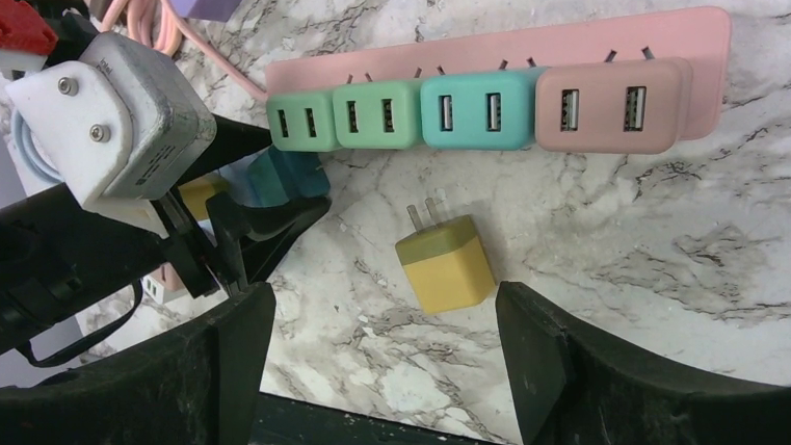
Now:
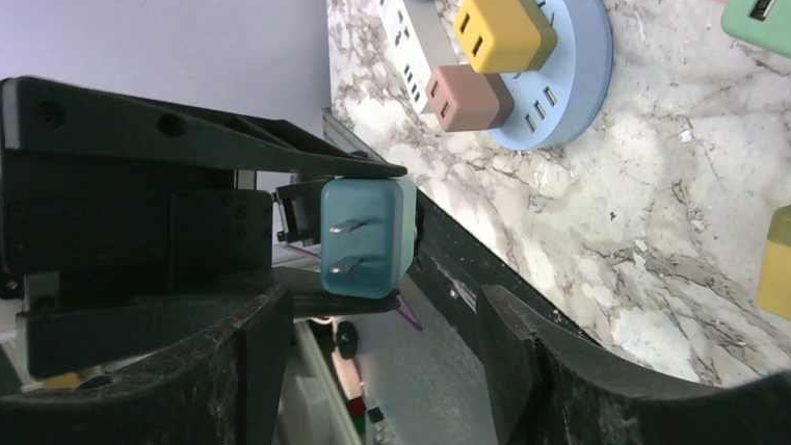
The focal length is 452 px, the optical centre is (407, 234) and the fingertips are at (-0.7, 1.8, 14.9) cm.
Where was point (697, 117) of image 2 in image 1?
[341, 212]
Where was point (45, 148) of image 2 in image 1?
out of view
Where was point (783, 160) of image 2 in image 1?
[393, 216]
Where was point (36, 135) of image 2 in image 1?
out of view
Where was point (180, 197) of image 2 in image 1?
out of view
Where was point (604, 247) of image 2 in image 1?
[345, 336]
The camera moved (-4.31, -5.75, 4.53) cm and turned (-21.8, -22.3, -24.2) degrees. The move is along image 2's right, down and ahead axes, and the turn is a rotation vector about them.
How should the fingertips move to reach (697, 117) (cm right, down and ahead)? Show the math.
In image 1: (341, 212)
Lens distortion: small
Without the rotation = (341, 212) rotated by (21.8, 22.3, 24.2) degrees = (576, 38)
Shift in x = 576 - 697 = -121 px
Pixels from centre = 576 - 407 = 169 px
Depth = (focal length · move right - pixels from centre · move ahead) / shift = (452 · (-4.31) - 169 · 4.53) / (-121) = (-1948.12 - 765.57) / (-121) = -2713.69 / (-121) = 22.4 cm
Right of the camera ≈ 14.5 cm
Down from the camera ≈ -5.9 cm
Offset = (right, down, depth) - fingertips = (14.5, -5.9, 22.4) - (-0.7, 1.8, 14.9) = (15.2, -7.7, 7.5) cm
Between the fingers? no
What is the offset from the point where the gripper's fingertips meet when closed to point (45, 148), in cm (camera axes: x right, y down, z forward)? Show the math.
In image 1: out of view, so can't triangulate
Estimated depth ≈ 13.1 cm
Right of the camera ≈ -10.7 cm
Down from the camera ≈ -2.6 cm
Offset = (right, down, depth) - fingertips = (-10.7, -2.6, 13.1) - (-0.7, 1.8, 14.9) = (-10.0, -4.4, -1.8) cm
Between the fingers? no
